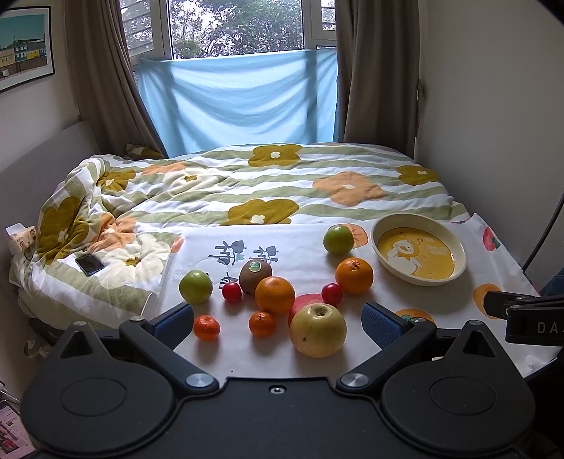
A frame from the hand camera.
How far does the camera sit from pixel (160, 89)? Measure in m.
1.404 m.
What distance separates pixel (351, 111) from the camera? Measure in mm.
1428 mm.
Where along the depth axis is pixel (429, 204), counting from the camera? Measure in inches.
I'd say 35.6 in.
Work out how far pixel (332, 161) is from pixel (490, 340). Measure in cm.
125.3 cm
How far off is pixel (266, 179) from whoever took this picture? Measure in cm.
The camera is 113.6 cm from pixel (266, 179).
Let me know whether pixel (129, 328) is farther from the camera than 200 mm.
No
